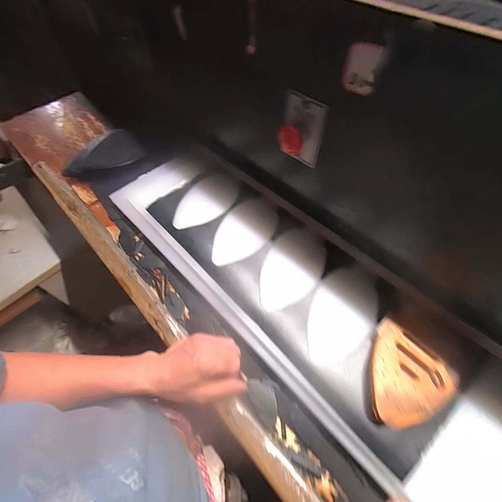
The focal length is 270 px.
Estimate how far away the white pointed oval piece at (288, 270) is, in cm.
45.6
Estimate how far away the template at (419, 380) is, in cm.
35.9
